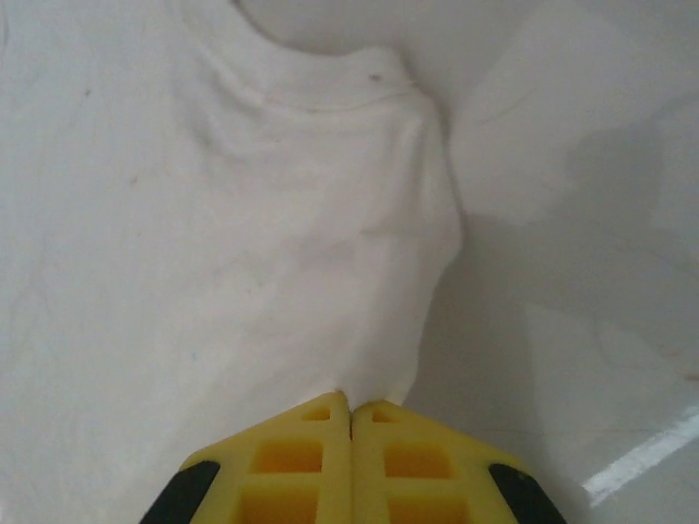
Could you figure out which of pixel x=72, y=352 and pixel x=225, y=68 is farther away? Pixel x=72, y=352.
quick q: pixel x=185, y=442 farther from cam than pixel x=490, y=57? Yes.
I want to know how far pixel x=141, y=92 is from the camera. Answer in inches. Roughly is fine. ~10 inches.
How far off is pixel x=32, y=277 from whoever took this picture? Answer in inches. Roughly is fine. ~14 inches.
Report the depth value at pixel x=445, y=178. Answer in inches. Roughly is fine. ~7 inches.
